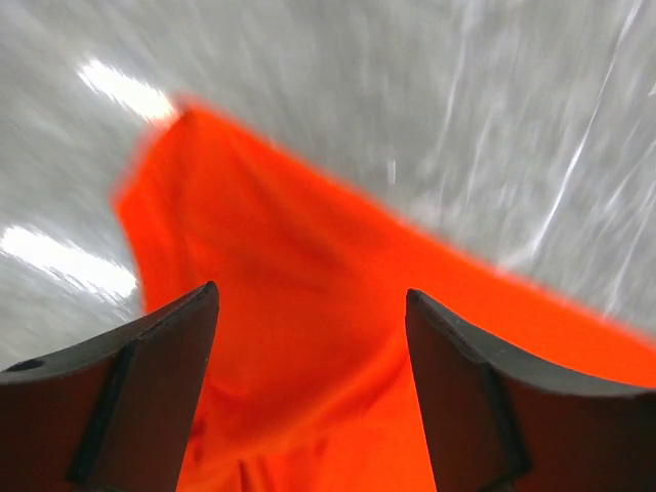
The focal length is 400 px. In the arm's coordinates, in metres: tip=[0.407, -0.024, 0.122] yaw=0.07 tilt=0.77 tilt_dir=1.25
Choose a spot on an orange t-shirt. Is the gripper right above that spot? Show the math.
Orange t-shirt: at (309, 407)
Going straight down, the gripper lands at: (256, 245)
Gap right in the image ≈ 0.033 m
Gap up in the image ≈ -0.116 m
Image right, in the arm's axes = (cos(yaw), sin(yaw)) = (cos(0.07), sin(0.07)) = (0.998, 0.070)
Image up, in the arm's axes = (-sin(yaw), cos(yaw)) = (-0.070, 0.998)
Move = gap right · image right + gap up · image up = 0.033 · (0.998, 0.070) + (-0.116) · (-0.070, 0.998) = (0.041, -0.113) m
New position = tip + move = (0.407, -0.024) + (0.041, -0.113) = (0.448, -0.137) m
Distance to move = √(0.041² + (-0.113)²) = 0.120 m
Lined up (within 0.02 m)? 0.120 ≥ 0.02, so no
